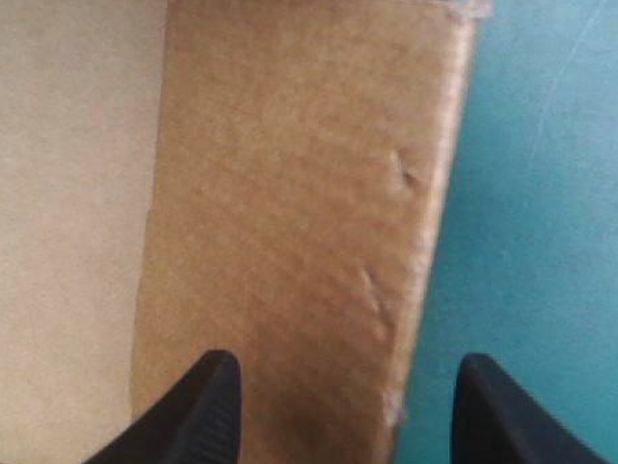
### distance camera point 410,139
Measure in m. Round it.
0.10 meters.

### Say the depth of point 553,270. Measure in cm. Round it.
19 centimeters.

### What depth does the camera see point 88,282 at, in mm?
224 millimeters.

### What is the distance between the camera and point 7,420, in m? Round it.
0.24 meters.

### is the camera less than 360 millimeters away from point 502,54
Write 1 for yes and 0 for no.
1

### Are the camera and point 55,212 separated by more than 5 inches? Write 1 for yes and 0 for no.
1

